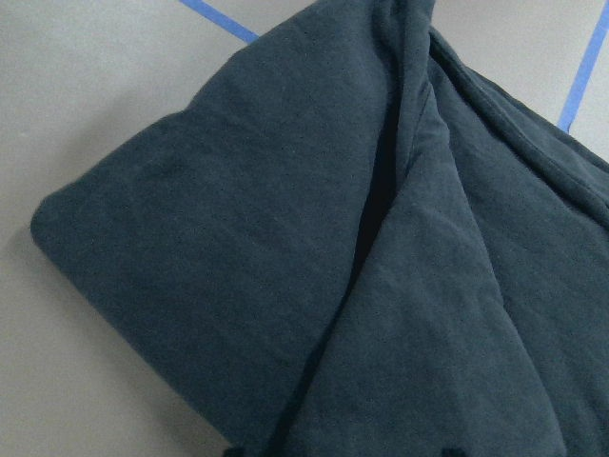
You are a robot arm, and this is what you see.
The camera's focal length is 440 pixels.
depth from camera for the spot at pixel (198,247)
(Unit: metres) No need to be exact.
Approx. 0.19 metres
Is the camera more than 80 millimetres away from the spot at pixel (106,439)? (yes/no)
Yes
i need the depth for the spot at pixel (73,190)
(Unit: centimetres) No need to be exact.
Approx. 20 centimetres
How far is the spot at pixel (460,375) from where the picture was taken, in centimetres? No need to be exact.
Approx. 18 centimetres
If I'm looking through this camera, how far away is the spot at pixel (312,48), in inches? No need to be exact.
Approx. 9 inches
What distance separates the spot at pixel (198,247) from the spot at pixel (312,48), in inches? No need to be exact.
Approx. 5 inches
